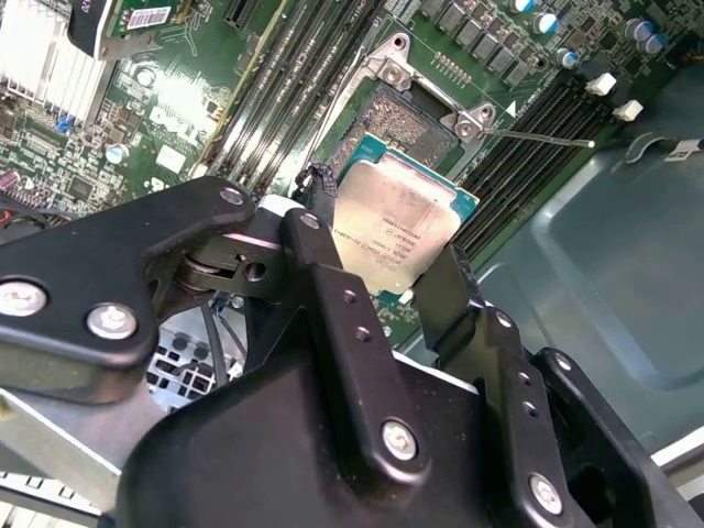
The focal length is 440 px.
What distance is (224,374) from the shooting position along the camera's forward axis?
0.812 ft

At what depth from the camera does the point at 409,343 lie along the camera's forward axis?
29.9 cm

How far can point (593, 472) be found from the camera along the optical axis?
95 millimetres

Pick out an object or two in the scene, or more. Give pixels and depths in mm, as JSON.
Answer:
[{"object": "cpu", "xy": [405, 215], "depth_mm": 148}]

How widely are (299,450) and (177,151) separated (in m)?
0.210

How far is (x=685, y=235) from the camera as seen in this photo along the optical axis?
0.558 feet

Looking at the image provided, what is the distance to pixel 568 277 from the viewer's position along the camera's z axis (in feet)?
0.691

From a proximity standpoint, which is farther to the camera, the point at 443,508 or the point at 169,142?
the point at 169,142

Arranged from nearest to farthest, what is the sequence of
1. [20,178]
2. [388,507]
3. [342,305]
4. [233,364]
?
[388,507], [342,305], [20,178], [233,364]

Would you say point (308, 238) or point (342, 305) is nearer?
point (342, 305)

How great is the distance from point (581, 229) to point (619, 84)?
71 millimetres

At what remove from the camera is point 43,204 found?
250mm

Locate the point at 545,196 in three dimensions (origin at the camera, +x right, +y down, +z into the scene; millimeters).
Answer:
(110, -36, 246)

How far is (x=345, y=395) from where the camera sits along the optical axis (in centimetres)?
6.7

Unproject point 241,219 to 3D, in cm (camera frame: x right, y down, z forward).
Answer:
(-2.6, -1.0, 10.4)

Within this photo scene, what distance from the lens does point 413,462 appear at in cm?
6.2

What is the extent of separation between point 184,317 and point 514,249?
9.02 inches

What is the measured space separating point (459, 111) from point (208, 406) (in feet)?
0.651
